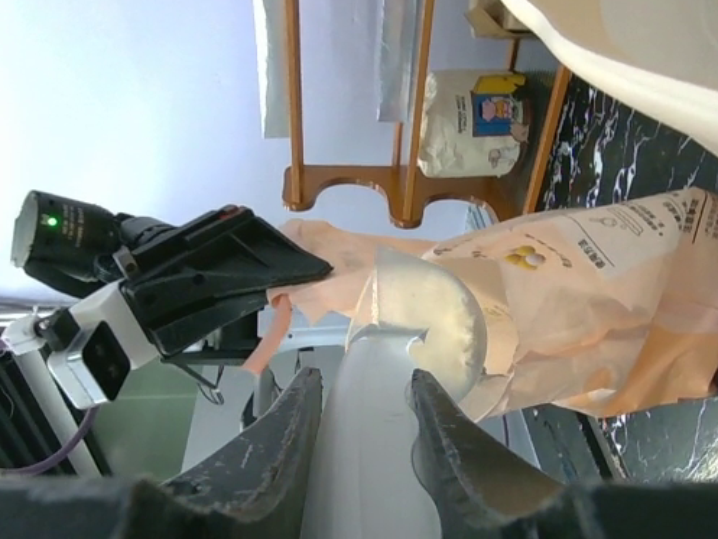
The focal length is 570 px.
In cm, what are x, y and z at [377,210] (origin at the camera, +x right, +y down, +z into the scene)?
(3.3, -10.2, 99.8)

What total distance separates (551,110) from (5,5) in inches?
28.19

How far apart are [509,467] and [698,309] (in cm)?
27.0

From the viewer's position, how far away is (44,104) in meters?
0.864

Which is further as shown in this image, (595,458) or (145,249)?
(595,458)

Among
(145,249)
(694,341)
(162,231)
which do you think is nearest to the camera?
(694,341)

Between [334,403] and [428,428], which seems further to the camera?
[334,403]

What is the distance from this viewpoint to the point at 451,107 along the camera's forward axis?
24.99 inches

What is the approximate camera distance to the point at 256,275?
37.3 cm

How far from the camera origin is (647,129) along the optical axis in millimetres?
452

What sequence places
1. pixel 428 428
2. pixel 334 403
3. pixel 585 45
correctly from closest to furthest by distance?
pixel 428 428
pixel 334 403
pixel 585 45

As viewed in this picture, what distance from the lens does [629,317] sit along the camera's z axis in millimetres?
266

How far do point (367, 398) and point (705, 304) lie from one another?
244 mm

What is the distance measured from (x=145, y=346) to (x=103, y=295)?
43mm

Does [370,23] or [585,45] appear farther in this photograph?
[370,23]

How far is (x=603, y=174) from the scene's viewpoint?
1.721 feet

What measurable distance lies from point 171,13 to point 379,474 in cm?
82.1

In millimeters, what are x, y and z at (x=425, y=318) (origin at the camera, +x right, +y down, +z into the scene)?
(22, 16, 183)

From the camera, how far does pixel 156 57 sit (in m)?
0.823

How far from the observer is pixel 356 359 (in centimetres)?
15.5

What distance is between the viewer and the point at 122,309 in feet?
1.210

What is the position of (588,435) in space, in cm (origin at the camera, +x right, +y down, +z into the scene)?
(23.1, 16.7, 55.0)
